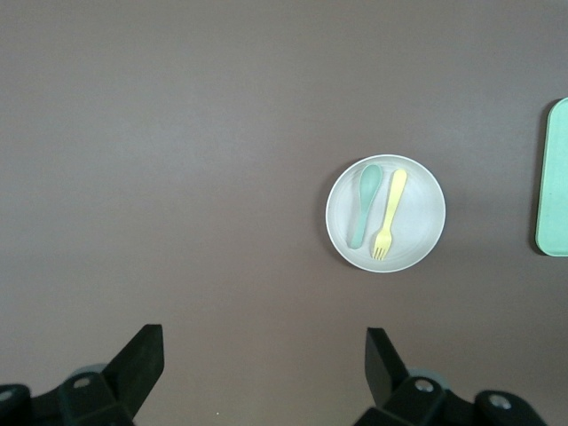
Q1. camera to pixel (294, 195) distance pls
Answer in a sentence.
A1. By my estimate, pixel (294, 195) is 593 mm from the camera.

Q2. Work out which of pixel (381, 351) and pixel (401, 71) is closer to the camera. Answer in a sentence.
A2. Checking pixel (381, 351) against pixel (401, 71), the one with less depth is pixel (381, 351).

Q3. Report the depth value at pixel (268, 161). Answer in a sentence.
A3. The camera sees pixel (268, 161) at a depth of 586 mm.

